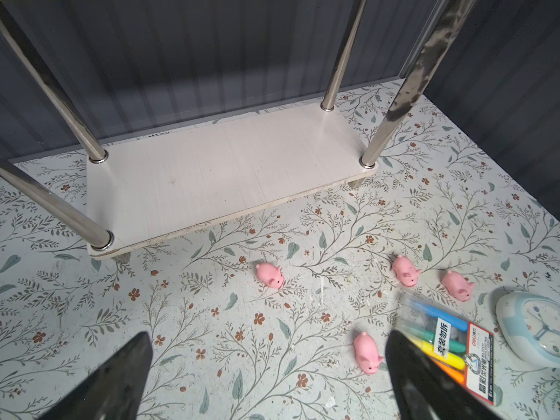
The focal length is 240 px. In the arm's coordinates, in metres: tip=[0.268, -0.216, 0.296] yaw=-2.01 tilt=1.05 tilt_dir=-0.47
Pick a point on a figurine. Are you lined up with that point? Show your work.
Figurine: at (404, 268)
Where the gripper would land, going straight down: (254, 367)
Offset right in the picture ≈ 0.246 m
Offset up in the picture ≈ 0.130 m
Picture right, in the arm's axes = (cos(yaw), sin(yaw)) = (cos(-2.01), sin(-2.01)) = (-0.425, -0.905)
Picture up, in the arm's axes = (-sin(yaw), cos(yaw)) = (0.905, -0.425)
Move = offset right × picture right + offset up × picture up = 0.246 × (-0.425, -0.905) + 0.130 × (0.905, -0.425) = (0.013, -0.278) m
Target = tip + move = (0.268, -0.216) + (0.013, -0.278) = (0.281, -0.494) m
Distance to move = √(0.013² + (-0.278)²) = 0.278 m
Lined up (within 0.02 m)? 0.278 ≥ 0.02, so no
